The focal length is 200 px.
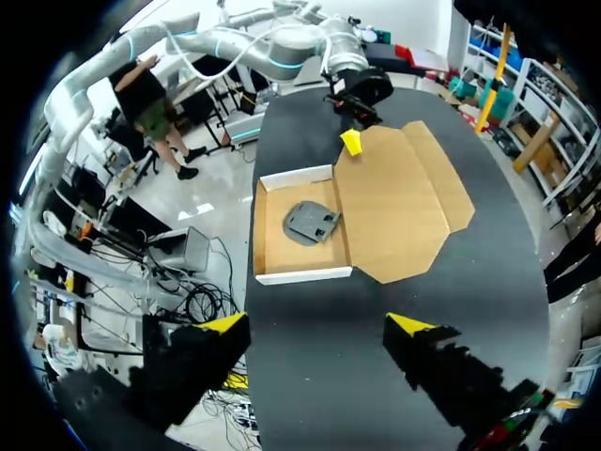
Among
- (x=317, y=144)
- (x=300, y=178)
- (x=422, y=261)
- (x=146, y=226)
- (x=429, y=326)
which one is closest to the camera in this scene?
(x=429, y=326)

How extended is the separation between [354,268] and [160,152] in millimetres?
2006

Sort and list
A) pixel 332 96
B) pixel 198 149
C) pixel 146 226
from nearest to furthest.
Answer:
pixel 332 96
pixel 146 226
pixel 198 149

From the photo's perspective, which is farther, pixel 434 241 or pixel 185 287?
pixel 185 287

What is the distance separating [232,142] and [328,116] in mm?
1439

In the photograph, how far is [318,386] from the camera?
24.2cm

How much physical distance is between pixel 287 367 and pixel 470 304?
0.329 metres

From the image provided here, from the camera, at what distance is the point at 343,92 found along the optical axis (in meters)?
0.264

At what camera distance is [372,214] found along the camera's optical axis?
291mm

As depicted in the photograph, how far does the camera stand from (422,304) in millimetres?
271

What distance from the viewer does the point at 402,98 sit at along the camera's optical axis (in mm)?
515

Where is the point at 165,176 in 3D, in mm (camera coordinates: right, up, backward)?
(-1759, 768, -1756)

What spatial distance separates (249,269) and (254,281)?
2.6 cm

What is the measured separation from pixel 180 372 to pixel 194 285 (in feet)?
3.898

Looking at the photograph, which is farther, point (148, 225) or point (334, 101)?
point (148, 225)

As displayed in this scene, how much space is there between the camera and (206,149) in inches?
70.17

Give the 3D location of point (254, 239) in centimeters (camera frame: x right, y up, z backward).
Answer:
(-9.9, 0.3, -32.0)

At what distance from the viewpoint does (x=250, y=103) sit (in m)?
1.310

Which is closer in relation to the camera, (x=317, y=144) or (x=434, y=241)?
(x=434, y=241)

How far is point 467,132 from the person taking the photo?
1.394 ft

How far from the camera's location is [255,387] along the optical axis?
24.9 centimetres

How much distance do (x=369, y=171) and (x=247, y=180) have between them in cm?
135.7

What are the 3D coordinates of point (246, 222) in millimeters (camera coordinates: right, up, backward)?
(-463, 128, -1295)
